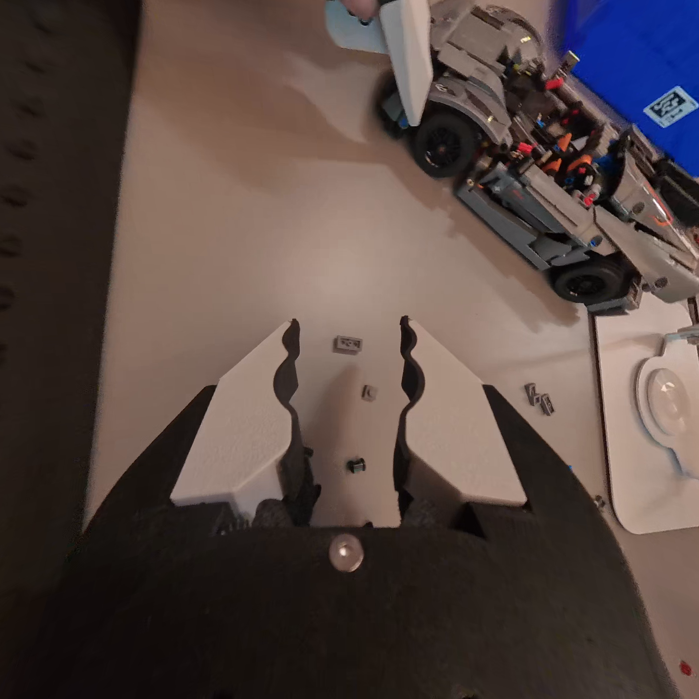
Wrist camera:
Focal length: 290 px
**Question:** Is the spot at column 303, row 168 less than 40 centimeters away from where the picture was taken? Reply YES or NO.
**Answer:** YES.

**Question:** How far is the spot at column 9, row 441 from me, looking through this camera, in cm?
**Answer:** 10.7

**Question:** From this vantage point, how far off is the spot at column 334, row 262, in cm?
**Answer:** 18.9

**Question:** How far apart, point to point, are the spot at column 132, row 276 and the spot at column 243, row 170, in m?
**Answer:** 0.089

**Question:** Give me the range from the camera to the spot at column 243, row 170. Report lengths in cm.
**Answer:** 17.6

